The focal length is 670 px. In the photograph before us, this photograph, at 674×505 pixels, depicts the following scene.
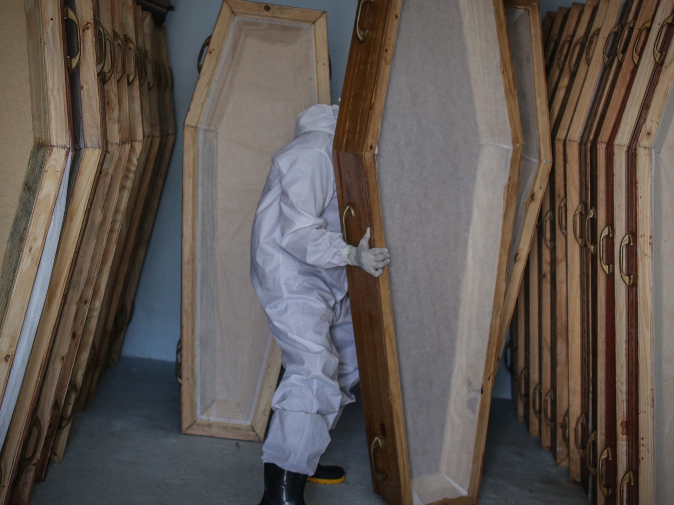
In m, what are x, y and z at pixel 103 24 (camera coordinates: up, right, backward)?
(0.68, -0.70, -2.03)

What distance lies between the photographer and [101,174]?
201cm

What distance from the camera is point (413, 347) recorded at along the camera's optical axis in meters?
1.91

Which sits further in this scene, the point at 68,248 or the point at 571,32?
the point at 571,32

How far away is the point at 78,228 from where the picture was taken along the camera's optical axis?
1.67 m

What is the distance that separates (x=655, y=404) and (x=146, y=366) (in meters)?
2.19

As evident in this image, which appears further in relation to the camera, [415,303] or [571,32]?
[571,32]

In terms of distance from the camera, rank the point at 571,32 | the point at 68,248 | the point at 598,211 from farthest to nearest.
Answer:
the point at 571,32 → the point at 598,211 → the point at 68,248

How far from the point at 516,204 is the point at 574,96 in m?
0.45

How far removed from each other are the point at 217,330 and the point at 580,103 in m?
1.50

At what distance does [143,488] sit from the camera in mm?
1993

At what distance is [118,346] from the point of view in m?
3.10

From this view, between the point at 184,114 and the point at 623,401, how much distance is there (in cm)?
216

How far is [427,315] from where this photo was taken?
194 centimetres

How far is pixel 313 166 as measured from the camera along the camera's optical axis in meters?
1.88

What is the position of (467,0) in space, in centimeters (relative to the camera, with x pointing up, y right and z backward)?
(75, 39, -200)

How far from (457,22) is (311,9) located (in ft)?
2.77

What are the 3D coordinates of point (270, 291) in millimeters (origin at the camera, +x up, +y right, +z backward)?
(-114, -195, -1979)

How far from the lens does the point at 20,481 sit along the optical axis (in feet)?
6.19

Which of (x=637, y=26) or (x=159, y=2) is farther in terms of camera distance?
(x=159, y=2)

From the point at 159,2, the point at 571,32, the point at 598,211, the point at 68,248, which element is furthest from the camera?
the point at 159,2

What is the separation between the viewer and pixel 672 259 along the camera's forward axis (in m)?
1.79

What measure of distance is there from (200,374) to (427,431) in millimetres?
925
